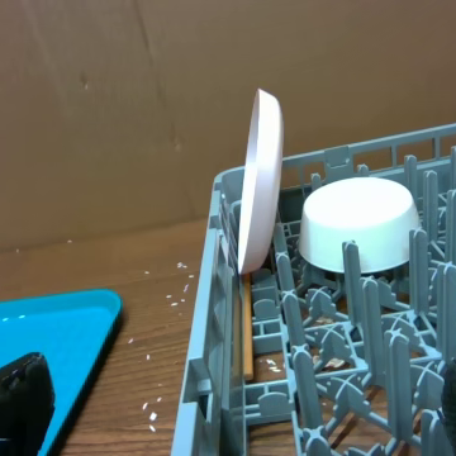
Operator: Would the gripper still be short of the white plate at pixel (265,143) after advancing 20 cm in the direction it points? (Y/N)
Robot: Y.
Operator: Check: the white plate at pixel (265,143) lies to the left of the end effector? (Y/N)
Robot: N.
Operator: Would the hand remain short of the white bowl at pixel (360,210) following a 40 cm forward move along its axis? (Y/N)
Robot: N.
Operator: What's the horizontal offset of the white bowl at pixel (360,210) from the tool tip in this view? (Unit: centimeters) No need to be exact. Tell me briefly.
Robot: From here, 10 cm to the right.
